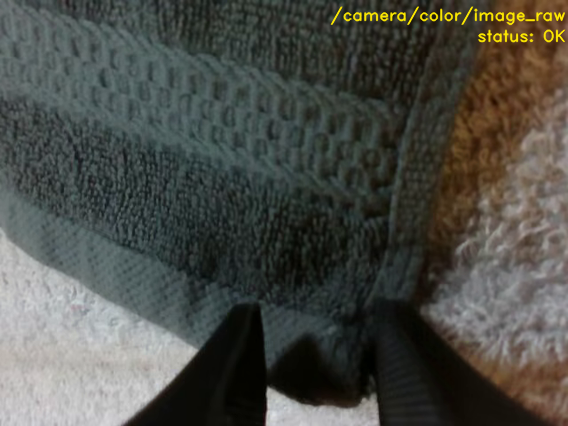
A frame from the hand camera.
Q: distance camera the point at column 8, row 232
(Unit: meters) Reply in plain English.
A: Measured from the camera, the point at column 8, row 232 is 0.178 m away.
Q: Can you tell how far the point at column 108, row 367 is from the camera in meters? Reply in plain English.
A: The distance from the camera to the point at column 108, row 367 comes out to 0.185 m.
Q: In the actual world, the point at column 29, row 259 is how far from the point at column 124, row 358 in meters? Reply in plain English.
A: The direct distance between the point at column 29, row 259 and the point at column 124, row 358 works out to 0.045 m.
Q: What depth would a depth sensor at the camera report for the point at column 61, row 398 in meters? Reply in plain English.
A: Along the camera's viewing axis, the point at column 61, row 398 is 0.201 m out.
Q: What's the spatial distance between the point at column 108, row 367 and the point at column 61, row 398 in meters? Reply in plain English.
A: From the point at column 108, row 367 to the point at column 61, row 398 it is 0.032 m.
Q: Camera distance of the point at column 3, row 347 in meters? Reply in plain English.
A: From the look of it, the point at column 3, row 347 is 0.208 m from the camera.
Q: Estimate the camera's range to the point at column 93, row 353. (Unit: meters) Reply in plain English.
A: In this image, the depth of the point at column 93, row 353 is roughly 0.187 m.
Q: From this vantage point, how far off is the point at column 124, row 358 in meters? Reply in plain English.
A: Relative to the camera, the point at column 124, row 358 sits at a depth of 0.181 m.
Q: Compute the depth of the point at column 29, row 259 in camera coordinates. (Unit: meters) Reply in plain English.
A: The image puts the point at column 29, row 259 at a depth of 0.180 m.
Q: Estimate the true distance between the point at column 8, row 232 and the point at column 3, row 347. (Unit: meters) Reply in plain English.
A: The straight-line distance between the point at column 8, row 232 and the point at column 3, row 347 is 0.057 m.
